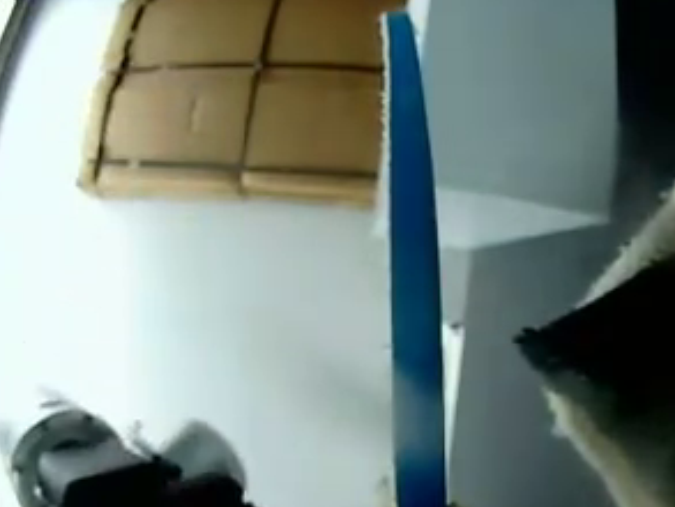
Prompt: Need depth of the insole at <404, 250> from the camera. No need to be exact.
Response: 0.1 meters

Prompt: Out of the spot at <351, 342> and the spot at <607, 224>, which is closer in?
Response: the spot at <607, 224>

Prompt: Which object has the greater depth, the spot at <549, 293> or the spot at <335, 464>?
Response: the spot at <335, 464>

